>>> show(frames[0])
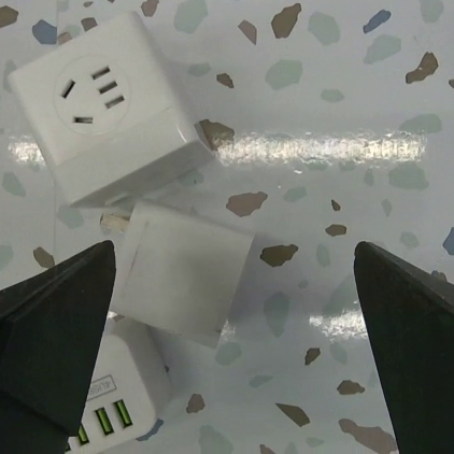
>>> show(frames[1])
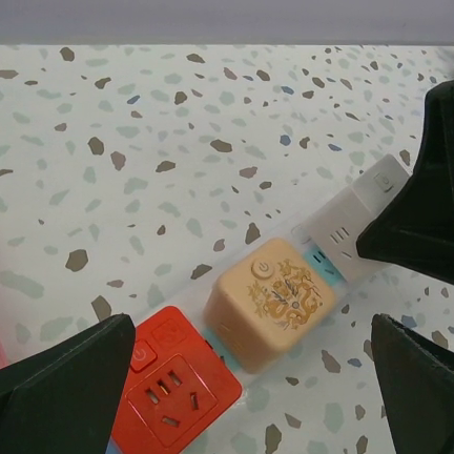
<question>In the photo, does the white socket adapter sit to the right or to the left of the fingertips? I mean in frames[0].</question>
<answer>left</answer>
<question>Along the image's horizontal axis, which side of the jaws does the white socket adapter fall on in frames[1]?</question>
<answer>right</answer>
